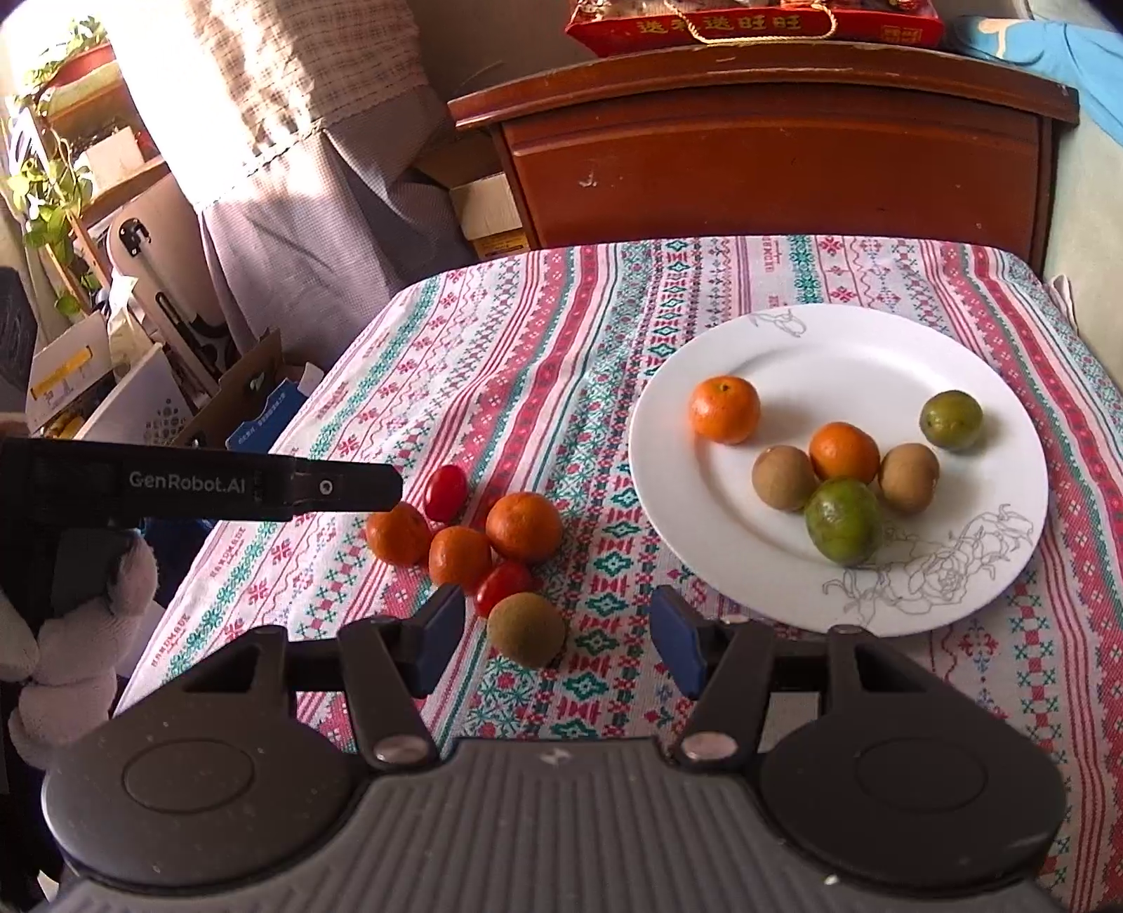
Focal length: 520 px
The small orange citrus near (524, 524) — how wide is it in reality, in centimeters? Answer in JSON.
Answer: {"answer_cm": 3.3}
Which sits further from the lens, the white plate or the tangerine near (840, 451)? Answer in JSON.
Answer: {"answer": "white plate"}
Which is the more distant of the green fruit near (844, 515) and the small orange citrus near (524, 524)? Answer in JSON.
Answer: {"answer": "small orange citrus"}
